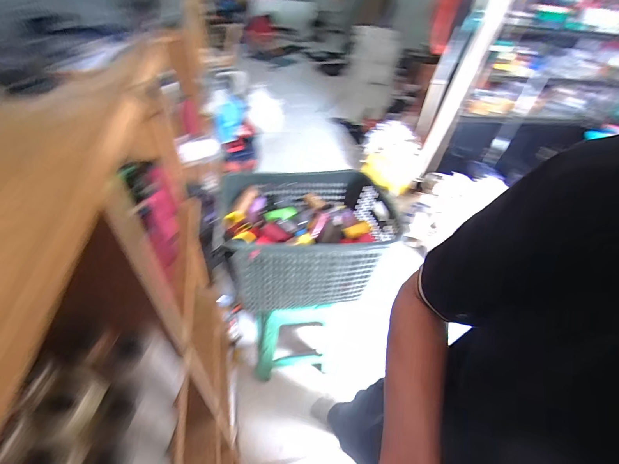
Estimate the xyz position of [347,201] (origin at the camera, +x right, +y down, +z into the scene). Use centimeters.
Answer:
(15.4, -12.1, 114.1)

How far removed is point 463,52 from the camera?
1.708 m

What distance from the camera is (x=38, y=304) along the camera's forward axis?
12.5 cm

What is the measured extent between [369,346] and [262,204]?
3.336 ft

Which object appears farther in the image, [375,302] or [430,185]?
[430,185]

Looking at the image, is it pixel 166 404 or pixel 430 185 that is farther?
pixel 430 185

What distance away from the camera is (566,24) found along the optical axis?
5.897 feet

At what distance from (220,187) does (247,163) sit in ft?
2.771

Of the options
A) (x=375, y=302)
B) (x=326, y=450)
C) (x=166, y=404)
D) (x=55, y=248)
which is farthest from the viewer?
(x=375, y=302)

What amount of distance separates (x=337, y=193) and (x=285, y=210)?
259mm

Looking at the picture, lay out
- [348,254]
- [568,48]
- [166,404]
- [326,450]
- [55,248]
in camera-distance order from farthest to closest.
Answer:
[568,48], [326,450], [348,254], [166,404], [55,248]

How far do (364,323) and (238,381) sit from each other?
765mm

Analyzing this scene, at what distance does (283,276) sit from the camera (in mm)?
835

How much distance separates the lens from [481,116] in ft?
6.651

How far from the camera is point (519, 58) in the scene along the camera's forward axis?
1872mm

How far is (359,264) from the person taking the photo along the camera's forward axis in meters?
0.844

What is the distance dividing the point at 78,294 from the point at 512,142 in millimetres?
2747

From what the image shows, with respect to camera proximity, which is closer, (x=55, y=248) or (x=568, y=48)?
(x=55, y=248)

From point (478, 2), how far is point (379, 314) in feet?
6.108

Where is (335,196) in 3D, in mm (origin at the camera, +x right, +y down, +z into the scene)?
(101, -141, 1125)

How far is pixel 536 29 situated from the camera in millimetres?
1765

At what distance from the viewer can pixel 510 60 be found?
73.72 inches

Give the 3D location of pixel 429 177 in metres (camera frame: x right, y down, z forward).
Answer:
(0.893, -0.405, 2.129)
